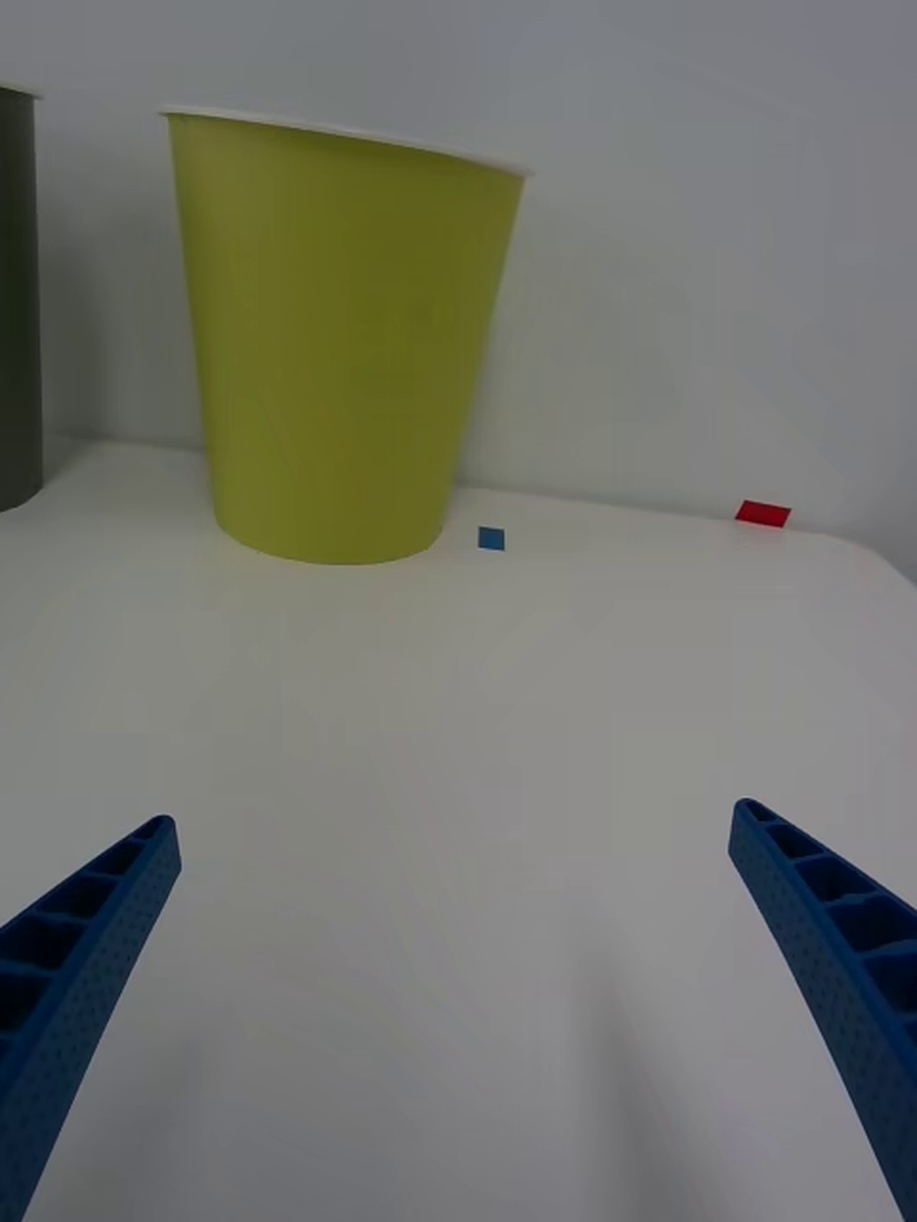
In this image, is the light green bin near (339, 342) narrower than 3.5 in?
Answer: No
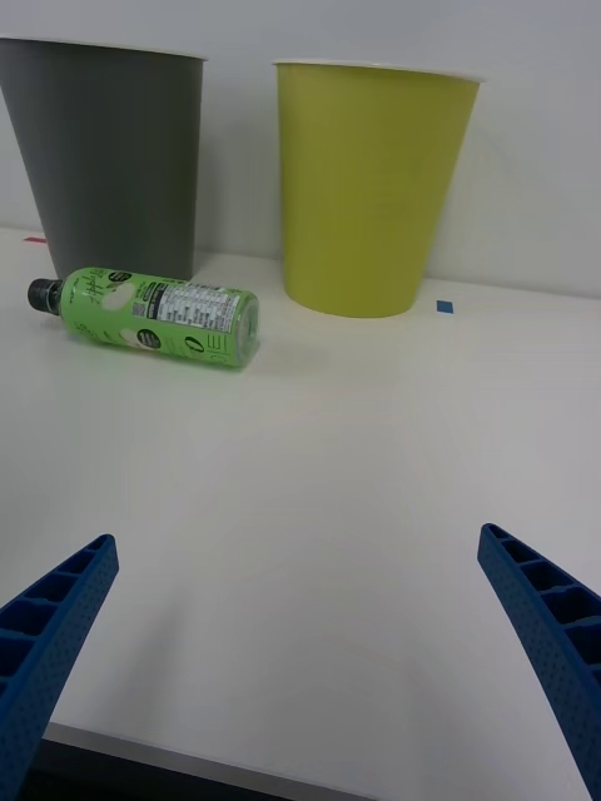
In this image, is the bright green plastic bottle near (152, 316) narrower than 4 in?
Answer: Yes
